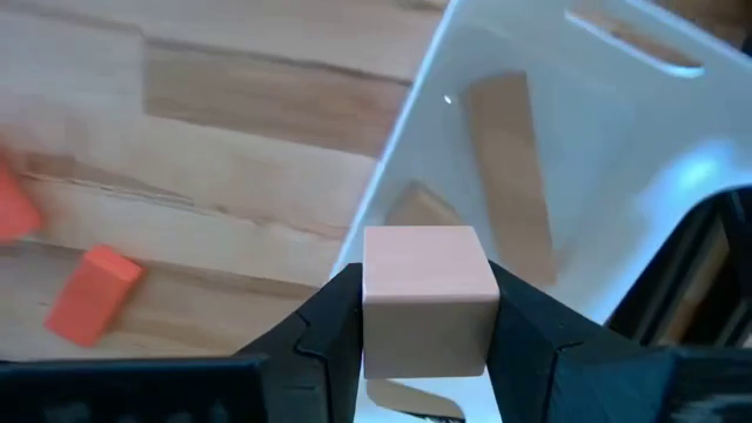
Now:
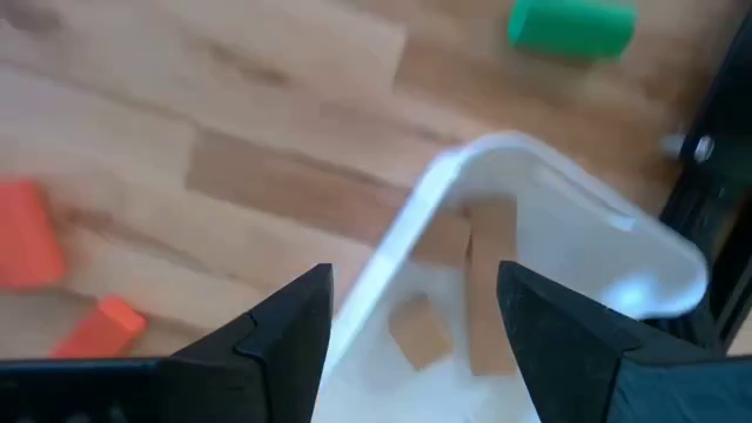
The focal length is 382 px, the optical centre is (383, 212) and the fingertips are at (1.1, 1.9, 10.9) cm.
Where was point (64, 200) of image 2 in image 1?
[18, 148]
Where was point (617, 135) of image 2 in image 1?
out of view
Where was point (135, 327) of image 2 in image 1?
[131, 276]
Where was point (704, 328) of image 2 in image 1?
out of view
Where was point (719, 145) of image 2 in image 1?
out of view
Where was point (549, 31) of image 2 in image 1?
out of view
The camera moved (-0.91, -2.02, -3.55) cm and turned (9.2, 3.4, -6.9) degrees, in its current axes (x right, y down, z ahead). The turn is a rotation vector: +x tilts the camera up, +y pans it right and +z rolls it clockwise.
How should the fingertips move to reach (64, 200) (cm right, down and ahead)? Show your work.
Match in image 1: (18, 148)
Lens distortion: small
Corrected for the turn = (18, 148) rotated by (-9.2, -3.4, 6.9) degrees = (-11, 162)
Disparity in x = -11 - 64 = -75 px
Pixels from centre = -11 - 383 = -394 px
Depth = (focal length * move right - pixels from centre * move ahead) / disparity = (382 * (-0.91) - (-394) * (-3.55)) / (-75) = (-347.62 - 1398.7) / (-75) = -1746.32 / (-75) = 23.3 cm
Right of the camera ~ -19.8 cm
Down from the camera ~ -0.7 cm
From the fingertips = (right, down, depth) - fingertips = (-19.8, -0.7, 23.3) - (1.1, 1.9, 10.9) = (-20.9, -2.6, 12.4) cm
Is that point where the fingertips would close? no
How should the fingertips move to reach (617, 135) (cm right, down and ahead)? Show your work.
Match in image 1: out of view, so can't triangulate
Depth ~ 24.7 cm
Right of the camera ~ 15.3 cm
Down from the camera ~ -5.0 cm
From the fingertips = (right, down, depth) - fingertips = (15.3, -5.0, 24.7) - (1.1, 1.9, 10.9) = (14.2, -6.9, 13.8) cm
Is that point where the fingertips would close? no
